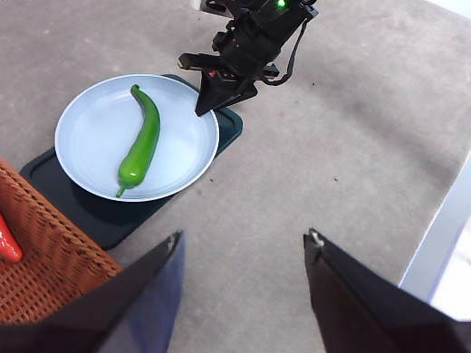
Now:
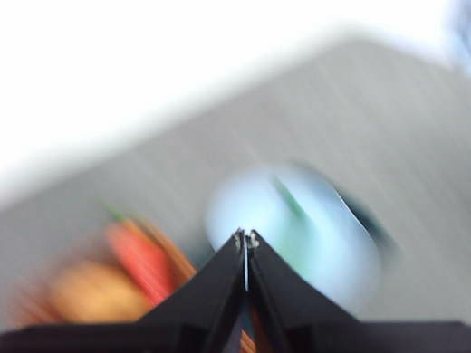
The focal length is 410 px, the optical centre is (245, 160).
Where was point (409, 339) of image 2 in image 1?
on the gripper
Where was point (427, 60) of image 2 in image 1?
out of view
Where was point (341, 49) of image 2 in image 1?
out of view
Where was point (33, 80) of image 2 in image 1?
out of view
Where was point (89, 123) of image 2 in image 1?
out of view
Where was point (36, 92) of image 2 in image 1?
out of view
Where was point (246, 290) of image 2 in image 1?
on the gripper
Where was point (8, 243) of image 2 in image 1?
out of view
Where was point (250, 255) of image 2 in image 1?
on the gripper
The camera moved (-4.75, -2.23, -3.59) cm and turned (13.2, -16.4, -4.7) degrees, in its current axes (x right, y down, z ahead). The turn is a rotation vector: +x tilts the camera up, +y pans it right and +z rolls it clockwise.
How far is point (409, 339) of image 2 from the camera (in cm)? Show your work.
Same point in image 1: it moves with the camera, so can't triangulate
Depth ≈ 5.4 cm
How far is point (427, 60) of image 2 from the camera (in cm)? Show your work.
Same point in image 1: out of view, so can't triangulate
Depth ≈ 97.7 cm
